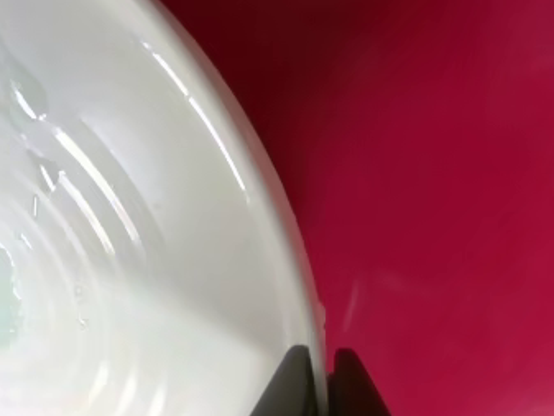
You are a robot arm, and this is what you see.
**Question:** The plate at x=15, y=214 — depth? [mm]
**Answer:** Roughly 111 mm

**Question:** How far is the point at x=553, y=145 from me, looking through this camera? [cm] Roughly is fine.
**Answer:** Roughly 10 cm

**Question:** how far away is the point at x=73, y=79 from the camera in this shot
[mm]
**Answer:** Roughly 99 mm

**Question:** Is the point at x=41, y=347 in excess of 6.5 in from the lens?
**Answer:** No

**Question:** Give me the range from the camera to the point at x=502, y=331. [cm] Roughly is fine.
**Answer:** Roughly 12 cm

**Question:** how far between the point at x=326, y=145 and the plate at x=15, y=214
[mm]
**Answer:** Roughly 65 mm

